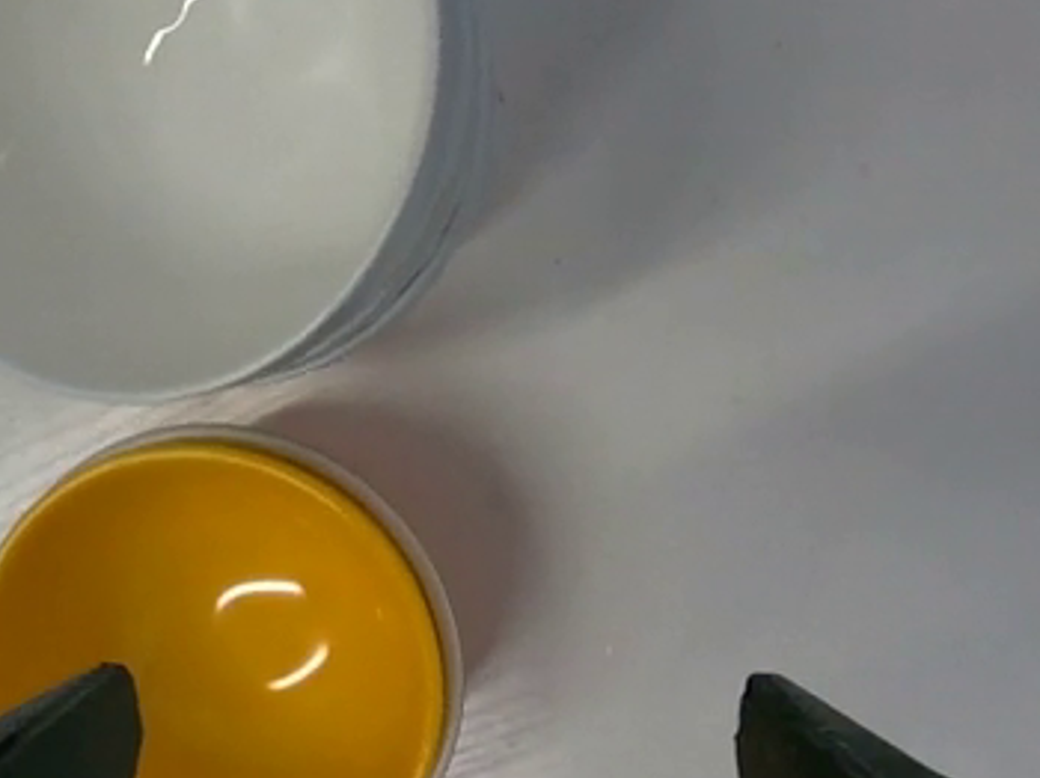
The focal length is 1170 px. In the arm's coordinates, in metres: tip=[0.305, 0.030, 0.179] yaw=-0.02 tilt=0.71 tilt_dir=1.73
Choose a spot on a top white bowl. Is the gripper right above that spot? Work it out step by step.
Top white bowl: pixel (135, 72)
Where the gripper would land: (552, 510)
Offset right in the picture ≈ -0.079 m
Offset up in the picture ≈ 0.098 m
Picture right, in the arm's axes = (cos(yaw), sin(yaw)) = (cos(-0.02), sin(-0.02)) = (1.000, -0.020)
Picture up, in the arm's axes = (-sin(yaw), cos(yaw)) = (0.020, 1.000)
Move = offset right × picture right + offset up × picture up = -0.079 × (1.000, -0.020) + 0.098 × (0.020, 1.000) = (-0.077, 0.100) m
New position = tip + move = (0.305, 0.030) + (-0.077, 0.100) = (0.228, 0.130) m
Length of the move = √((-0.077)² + 0.100²) = 0.126 m
Lined up (within 0.02 m)? 0.126 ≥ 0.02, so no
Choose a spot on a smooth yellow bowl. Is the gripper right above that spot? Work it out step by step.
Smooth yellow bowl: pixel (274, 613)
Where the gripper would land: (552, 510)
Offset right in the picture ≈ -0.069 m
Offset up in the picture ≈ -0.024 m
Picture right, in the arm's axes = (cos(yaw), sin(yaw)) = (cos(-0.02), sin(-0.02)) = (1.000, -0.020)
Picture up, in the arm's axes = (-sin(yaw), cos(yaw)) = (0.020, 1.000)
Move = offset right × picture right + offset up × picture up = -0.069 × (1.000, -0.020) + (-0.024) × (0.020, 1.000) = (-0.069, -0.023) m
New position = tip + move = (0.305, 0.030) + (-0.069, -0.023) = (0.236, 0.007) m
Length of the move = √((-0.069)² + (-0.023)²) = 0.073 m
Lined up (within 0.02 m)? 0.073 ≥ 0.02, so no
